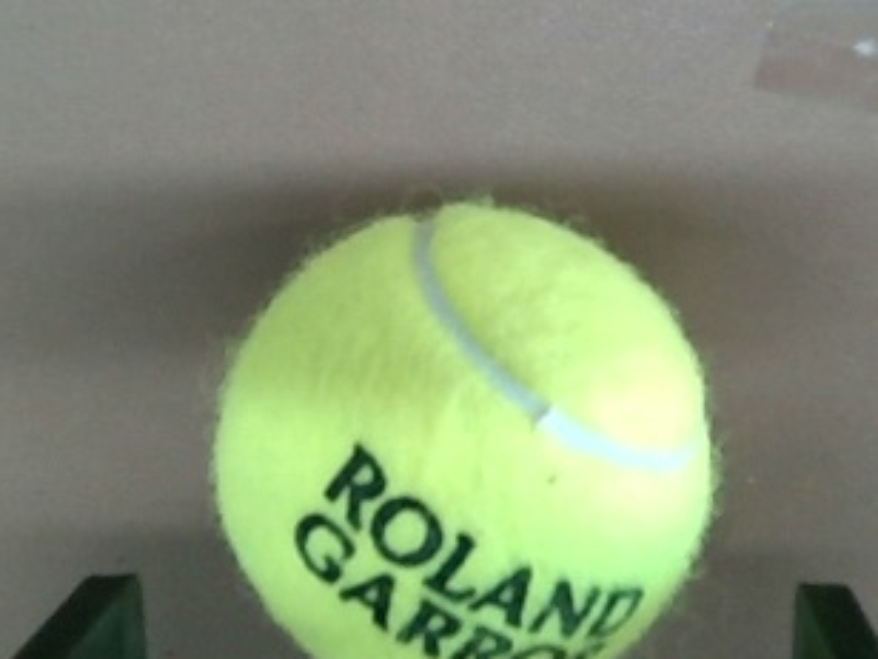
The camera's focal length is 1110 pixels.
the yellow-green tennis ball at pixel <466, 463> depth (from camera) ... 12.5 cm
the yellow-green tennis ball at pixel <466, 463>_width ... 6.3 cm
